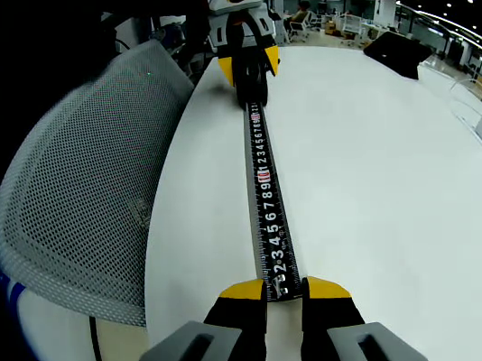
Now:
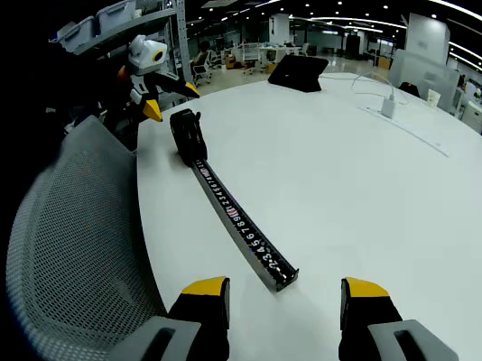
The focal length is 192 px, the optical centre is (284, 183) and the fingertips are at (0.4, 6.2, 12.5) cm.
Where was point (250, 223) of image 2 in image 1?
[278, 198]
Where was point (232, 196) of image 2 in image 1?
[272, 155]
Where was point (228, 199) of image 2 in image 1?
[267, 157]
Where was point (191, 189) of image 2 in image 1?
[235, 137]
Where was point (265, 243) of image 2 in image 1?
[284, 234]
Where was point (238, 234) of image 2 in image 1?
[257, 208]
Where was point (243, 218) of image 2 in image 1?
[273, 188]
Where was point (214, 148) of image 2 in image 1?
[279, 98]
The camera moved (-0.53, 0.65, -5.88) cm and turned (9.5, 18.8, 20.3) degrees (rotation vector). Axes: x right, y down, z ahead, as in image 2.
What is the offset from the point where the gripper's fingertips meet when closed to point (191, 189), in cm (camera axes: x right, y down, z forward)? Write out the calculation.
Match in image 1: (235, 137)
Lens distortion: too large to triangulate
Estimated depth ≈ 24.5 cm
Right of the camera ≈ -13.0 cm
Down from the camera ≈ 0.8 cm
From the fingertips = (right, down, depth) - fingertips = (-13.0, 0.8, 24.5) - (0.4, 6.2, 12.5) = (-13.4, -5.4, 12.0) cm
Between the fingers? no
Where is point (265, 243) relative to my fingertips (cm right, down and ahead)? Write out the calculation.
Match in image 1: (284, 234)
Lens distortion: small
With the camera's turn undone = (284, 234) rotated by (-9.5, -18.8, -20.3) degrees = (244, 281)
Disparity in y = 281 - 243 = 38 px
Pixels from centre = 281 - 183 = 98 px
Depth = (focal length × move down - pixels from centre × move ahead) / disparity = (192 × 0.65 - 98 × (-5.88)) / 38 = (124.8 - (-576.24)) / 38 = 701.04 / 38 = 18.4 cm
Right of the camera ≈ -1.9 cm
Down from the camera ≈ 5.9 cm
From the fingertips = (right, down, depth) - fingertips = (-1.9, 5.9, 18.4) - (0.4, 6.2, 12.5) = (-2.3, -0.3, 5.9) cm
Between the fingers? no
